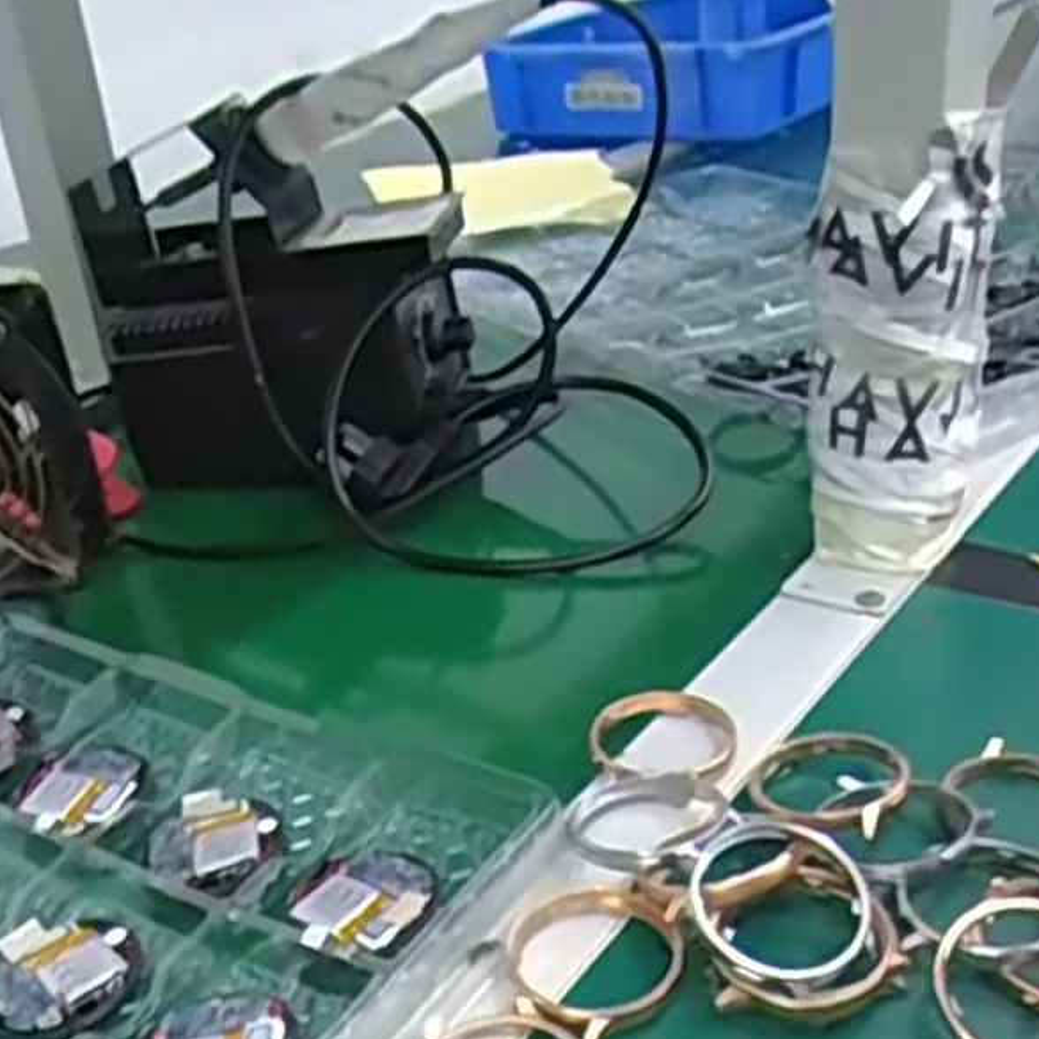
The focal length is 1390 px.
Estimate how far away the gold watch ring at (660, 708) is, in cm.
43.3
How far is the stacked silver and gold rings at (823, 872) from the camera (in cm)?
35.2
